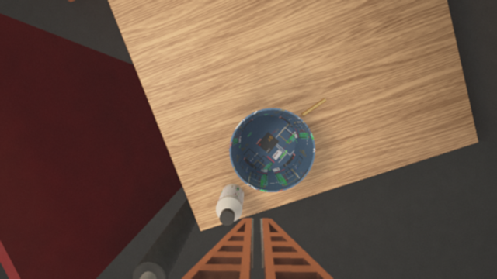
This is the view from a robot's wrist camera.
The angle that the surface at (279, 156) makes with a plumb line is 90 deg.
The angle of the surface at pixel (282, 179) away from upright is 5 deg.
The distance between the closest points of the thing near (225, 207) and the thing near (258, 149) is 5.1 cm.
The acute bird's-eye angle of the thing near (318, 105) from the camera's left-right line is 35 deg.
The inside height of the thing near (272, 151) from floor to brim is 11.3 cm.
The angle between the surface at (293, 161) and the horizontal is 80 deg.
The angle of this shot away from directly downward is 8 deg.
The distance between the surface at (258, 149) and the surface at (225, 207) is 16.1 cm.
